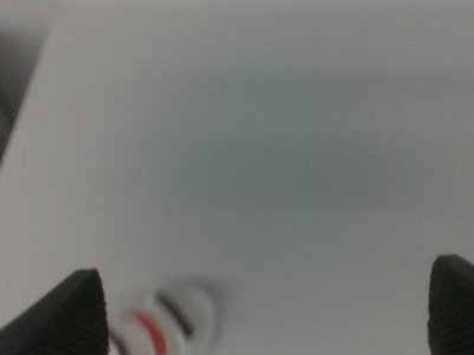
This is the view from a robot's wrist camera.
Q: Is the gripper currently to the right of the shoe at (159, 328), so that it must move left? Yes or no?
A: Yes.
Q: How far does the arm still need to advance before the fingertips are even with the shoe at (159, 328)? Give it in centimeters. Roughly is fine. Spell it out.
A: Nineteen centimetres.
